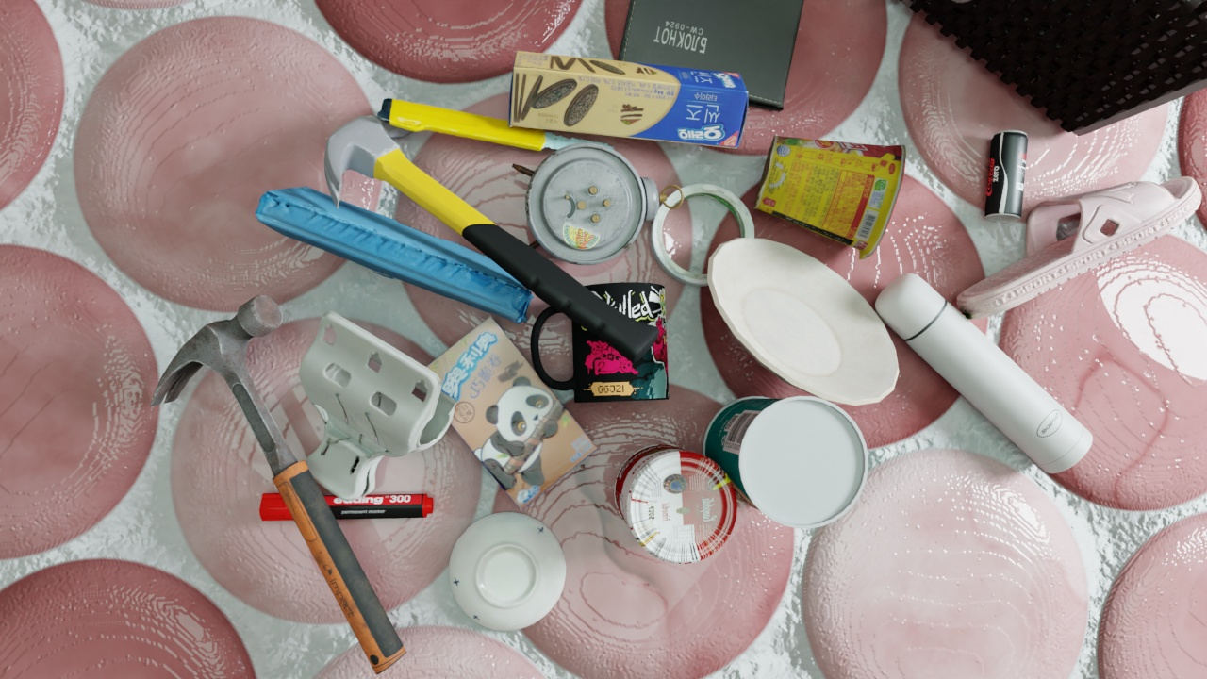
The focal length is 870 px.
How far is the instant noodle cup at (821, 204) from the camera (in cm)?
77.1
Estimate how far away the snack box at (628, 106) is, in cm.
76.6
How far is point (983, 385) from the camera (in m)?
0.76
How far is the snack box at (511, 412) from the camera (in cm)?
76.2
